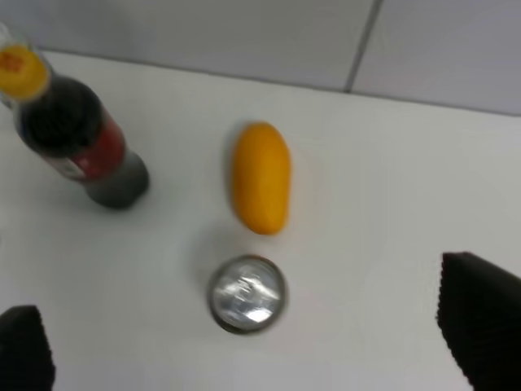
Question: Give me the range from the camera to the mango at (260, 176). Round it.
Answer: About 48 cm.

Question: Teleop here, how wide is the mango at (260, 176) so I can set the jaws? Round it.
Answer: Somewhere near 6 cm.

